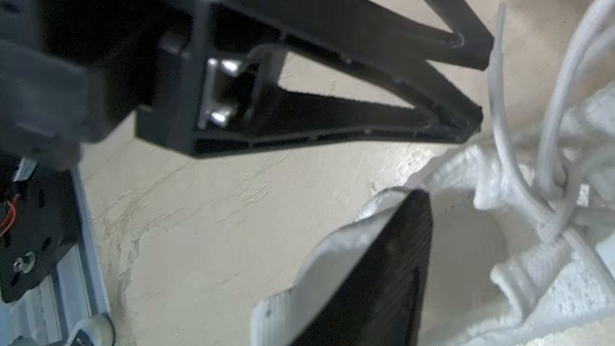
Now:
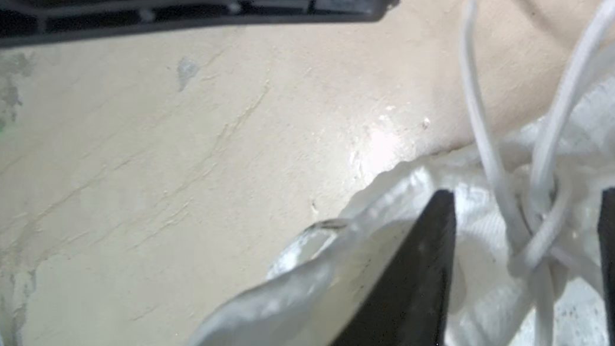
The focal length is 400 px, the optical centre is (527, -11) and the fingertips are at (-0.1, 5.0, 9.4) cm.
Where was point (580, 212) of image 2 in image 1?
[605, 184]
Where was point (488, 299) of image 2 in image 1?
[532, 251]
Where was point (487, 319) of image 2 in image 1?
[531, 266]
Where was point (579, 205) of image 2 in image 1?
[604, 178]
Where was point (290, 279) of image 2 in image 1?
[377, 219]
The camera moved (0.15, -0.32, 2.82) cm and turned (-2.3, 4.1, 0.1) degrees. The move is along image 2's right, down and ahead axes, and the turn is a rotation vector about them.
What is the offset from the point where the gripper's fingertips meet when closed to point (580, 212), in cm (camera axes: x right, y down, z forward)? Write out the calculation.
In image 1: (605, 184)
Lens distortion: small
Without the rotation = (605, 184) rotated by (2.3, -4.1, -0.1) degrees = (575, 162)
Shift in y = 162 - 212 = -50 px
Pixels from centre = 162 - (-11) = 173 px
Depth = (focal length * move down - pixels from centre * move ahead) / shift = (400 * (-0.32) - 173 * 2.82) / (-50) = (-128 - 487.86) / (-50) = -615.86 / (-50) = 12.3 cm
Right of the camera: about 1.6 cm
Down from the camera: about 6.4 cm
From the fingertips = (right, down, depth) - fingertips = (1.6, 6.4, 12.3) - (-0.1, 5.0, 9.4) = (1.7, 1.4, 2.9) cm
Between the fingers? no
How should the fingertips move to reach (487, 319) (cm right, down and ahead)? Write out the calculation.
In image 1: (531, 266)
Lens distortion: small
Without the rotation = (531, 266) rotated by (2.3, -4.1, -0.1) degrees = (503, 243)
Shift in y = 243 - 319 = -76 px
Pixels from centre = 243 - (-11) = 254 px
Depth = (focal length * move down - pixels from centre * move ahead) / shift = (400 * (-0.32) - 254 * 2.82) / (-76) = (-128 - 716.28) / (-76) = -844.28 / (-76) = 11.1 cm
Right of the camera: about -1.1 cm
Down from the camera: about 8.6 cm
From the fingertips = (right, down, depth) - fingertips = (-1.1, 8.6, 11.1) - (-0.1, 5.0, 9.4) = (-1.0, 3.6, 1.7) cm
Between the fingers? no
